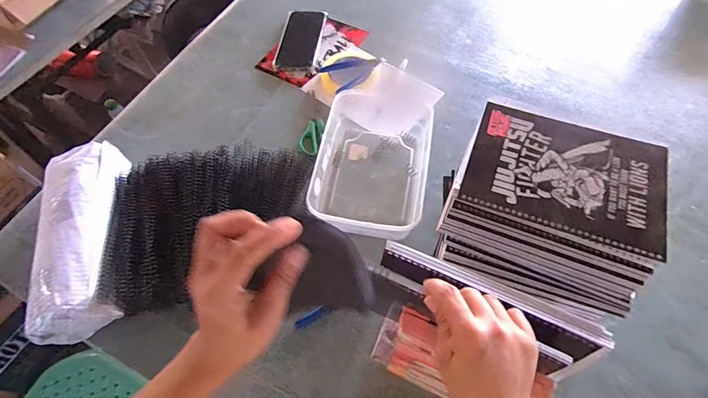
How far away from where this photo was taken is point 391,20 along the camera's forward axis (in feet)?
2.91

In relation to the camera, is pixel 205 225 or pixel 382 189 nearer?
pixel 205 225

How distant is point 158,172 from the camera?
59.3cm

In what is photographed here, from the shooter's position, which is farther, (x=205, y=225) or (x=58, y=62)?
(x=58, y=62)

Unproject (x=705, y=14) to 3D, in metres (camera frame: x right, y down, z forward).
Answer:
(0.672, -0.354, 0.809)

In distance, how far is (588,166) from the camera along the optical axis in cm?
45.5

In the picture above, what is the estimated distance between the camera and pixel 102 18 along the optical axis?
3.945ft

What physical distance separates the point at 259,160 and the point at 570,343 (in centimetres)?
48.4

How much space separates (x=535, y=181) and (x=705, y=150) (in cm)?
42.4

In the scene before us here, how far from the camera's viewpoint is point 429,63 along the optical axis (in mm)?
786

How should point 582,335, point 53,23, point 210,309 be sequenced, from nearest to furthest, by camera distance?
point 210,309 < point 582,335 < point 53,23

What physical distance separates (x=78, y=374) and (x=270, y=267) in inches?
29.71

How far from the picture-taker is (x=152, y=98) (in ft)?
2.55

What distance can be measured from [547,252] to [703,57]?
25.98 inches

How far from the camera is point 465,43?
822mm

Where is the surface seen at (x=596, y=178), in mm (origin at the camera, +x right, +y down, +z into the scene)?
(256, -22, 448)

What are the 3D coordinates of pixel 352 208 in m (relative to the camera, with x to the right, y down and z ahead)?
(-0.002, 0.014, 0.634)

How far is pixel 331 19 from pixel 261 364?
2.229 feet

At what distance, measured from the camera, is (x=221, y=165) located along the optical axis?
2.022 ft

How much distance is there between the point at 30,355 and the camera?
1.24m

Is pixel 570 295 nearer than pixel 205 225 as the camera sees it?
No

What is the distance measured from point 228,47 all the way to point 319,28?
0.624ft

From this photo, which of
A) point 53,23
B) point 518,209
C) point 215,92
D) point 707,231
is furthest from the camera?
point 53,23
